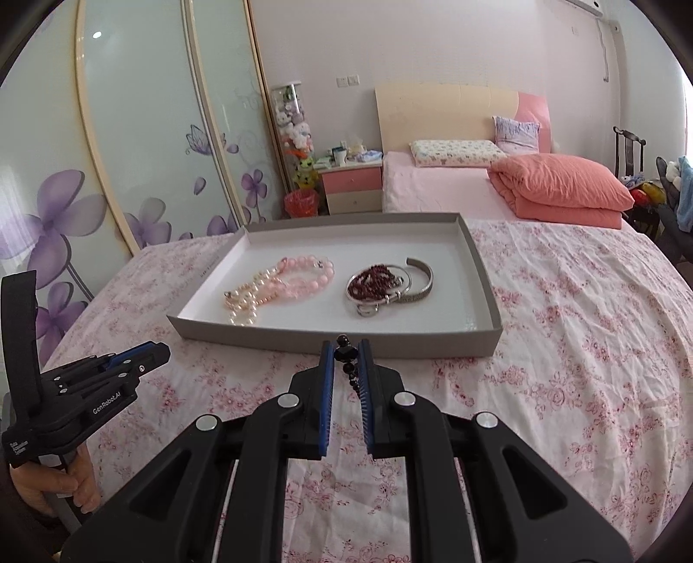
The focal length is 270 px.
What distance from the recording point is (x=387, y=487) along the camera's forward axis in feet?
0.420

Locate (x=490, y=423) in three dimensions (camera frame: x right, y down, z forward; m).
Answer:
(0.043, 0.042, 0.063)

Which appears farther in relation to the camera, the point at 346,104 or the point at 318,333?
the point at 346,104

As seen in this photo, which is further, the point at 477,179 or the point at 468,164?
the point at 468,164

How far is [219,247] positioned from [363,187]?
1578mm

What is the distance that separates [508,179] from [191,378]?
1409 mm

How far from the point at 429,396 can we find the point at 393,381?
0.354 feet

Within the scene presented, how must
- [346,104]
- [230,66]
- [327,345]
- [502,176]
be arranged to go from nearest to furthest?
[327,345], [502,176], [230,66], [346,104]

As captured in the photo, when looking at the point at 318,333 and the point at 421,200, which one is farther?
the point at 421,200

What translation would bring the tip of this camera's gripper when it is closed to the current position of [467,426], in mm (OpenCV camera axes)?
(37, 8, -62)

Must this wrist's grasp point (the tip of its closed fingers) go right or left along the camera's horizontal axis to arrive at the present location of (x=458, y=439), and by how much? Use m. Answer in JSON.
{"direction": "right", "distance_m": 0.032}

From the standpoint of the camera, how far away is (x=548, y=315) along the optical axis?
20.6 centimetres

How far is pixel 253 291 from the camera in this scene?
300 mm

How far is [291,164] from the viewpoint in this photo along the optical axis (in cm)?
197.8

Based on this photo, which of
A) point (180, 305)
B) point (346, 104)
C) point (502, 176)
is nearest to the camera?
point (180, 305)

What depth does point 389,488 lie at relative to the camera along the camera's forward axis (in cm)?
12.7

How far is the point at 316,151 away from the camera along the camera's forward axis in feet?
6.683

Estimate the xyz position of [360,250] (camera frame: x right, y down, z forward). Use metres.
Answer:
(0.018, -0.039, 0.339)

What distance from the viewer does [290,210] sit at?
191.5cm

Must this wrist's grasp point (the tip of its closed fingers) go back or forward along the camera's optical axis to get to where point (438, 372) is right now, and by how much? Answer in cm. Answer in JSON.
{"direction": "forward", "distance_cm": 6.1}

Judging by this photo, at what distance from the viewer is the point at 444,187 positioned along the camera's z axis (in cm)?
124.9

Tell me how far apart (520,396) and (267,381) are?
20.4 cm

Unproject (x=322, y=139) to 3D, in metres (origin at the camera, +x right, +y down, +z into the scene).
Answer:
(-0.190, -1.162, 1.968)

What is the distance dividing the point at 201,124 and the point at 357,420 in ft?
5.170

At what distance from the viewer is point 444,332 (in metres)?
0.178

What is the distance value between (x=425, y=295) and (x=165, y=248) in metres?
0.537

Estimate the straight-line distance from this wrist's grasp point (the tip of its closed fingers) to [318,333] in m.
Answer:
0.073
